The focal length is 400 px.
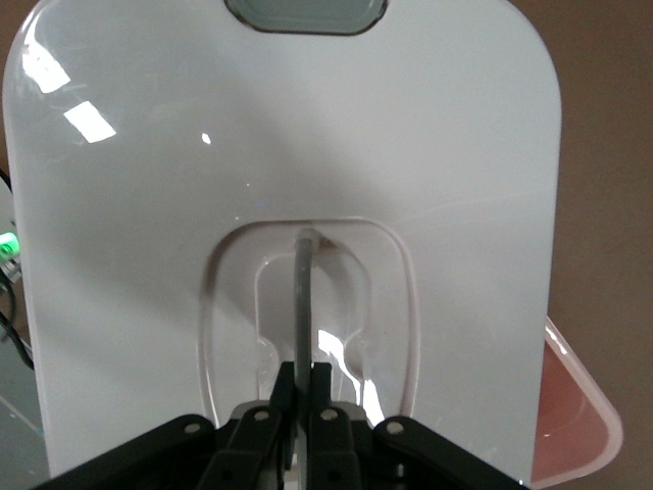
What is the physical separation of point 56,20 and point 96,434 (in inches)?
7.00

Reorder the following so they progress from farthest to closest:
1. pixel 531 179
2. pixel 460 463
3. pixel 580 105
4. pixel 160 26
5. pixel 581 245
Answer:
pixel 581 245
pixel 580 105
pixel 531 179
pixel 160 26
pixel 460 463

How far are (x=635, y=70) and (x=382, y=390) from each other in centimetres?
39.8

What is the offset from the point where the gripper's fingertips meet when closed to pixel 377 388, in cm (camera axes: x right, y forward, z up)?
(3.4, 3.6, -0.8)

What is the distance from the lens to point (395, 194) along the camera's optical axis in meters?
0.180

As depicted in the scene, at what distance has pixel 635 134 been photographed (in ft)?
1.290

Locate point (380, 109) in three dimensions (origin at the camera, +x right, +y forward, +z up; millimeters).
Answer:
(22, 170, 60)

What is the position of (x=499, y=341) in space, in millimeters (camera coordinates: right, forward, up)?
(85, 197, -46)

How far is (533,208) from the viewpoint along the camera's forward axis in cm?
18.3

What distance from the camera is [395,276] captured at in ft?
0.627

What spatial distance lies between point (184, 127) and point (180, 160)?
0.014 meters

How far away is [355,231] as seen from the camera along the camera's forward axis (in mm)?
185

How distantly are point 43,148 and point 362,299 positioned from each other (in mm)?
152

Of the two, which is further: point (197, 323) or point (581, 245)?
point (581, 245)

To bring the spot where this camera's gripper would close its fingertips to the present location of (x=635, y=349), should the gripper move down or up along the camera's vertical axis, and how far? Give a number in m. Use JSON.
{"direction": "down", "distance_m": 0.057}

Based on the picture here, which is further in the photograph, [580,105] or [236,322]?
[580,105]

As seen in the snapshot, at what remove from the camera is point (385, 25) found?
0.160 metres

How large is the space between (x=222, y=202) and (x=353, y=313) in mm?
81

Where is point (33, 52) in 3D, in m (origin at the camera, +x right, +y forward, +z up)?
(-0.114, 0.151, 0.075)

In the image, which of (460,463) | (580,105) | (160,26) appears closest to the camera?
(460,463)

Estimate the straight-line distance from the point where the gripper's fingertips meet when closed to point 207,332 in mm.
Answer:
58

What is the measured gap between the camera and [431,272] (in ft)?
0.623

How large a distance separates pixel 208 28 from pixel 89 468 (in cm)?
15.4

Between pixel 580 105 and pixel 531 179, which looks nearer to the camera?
pixel 531 179

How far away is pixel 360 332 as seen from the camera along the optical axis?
196 millimetres

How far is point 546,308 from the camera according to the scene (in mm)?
197

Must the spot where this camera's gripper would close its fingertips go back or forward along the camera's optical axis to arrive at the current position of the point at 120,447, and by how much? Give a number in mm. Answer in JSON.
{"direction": "back", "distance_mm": 62}
